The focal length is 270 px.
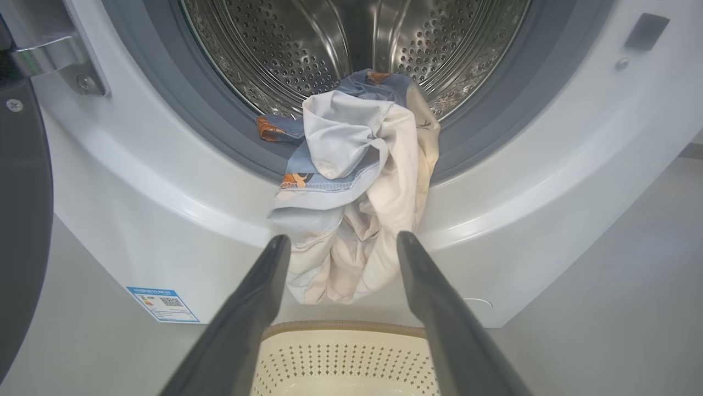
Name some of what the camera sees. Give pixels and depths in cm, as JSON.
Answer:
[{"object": "perforated steel drum", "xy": [307, 49], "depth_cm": 50.0}]

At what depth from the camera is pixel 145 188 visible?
234 millimetres

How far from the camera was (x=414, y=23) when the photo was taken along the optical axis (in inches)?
19.42

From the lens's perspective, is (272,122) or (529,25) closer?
(529,25)

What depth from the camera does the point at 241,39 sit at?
1.584 feet

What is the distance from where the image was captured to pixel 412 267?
3.18 inches

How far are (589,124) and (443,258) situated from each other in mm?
183

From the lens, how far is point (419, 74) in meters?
0.540

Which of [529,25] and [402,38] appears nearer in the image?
[529,25]

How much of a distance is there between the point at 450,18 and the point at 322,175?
447mm

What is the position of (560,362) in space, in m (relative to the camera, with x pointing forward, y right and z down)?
(0.418, 0.347, 0.283)

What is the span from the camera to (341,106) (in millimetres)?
228

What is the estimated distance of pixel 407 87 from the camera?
0.307 meters

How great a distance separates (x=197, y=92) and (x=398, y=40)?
432mm

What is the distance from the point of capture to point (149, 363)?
1.309 ft

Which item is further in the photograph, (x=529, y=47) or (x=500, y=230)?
(x=500, y=230)

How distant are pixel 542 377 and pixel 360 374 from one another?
29.4cm

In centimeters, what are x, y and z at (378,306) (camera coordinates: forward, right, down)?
(38.2, 4.2, 16.6)
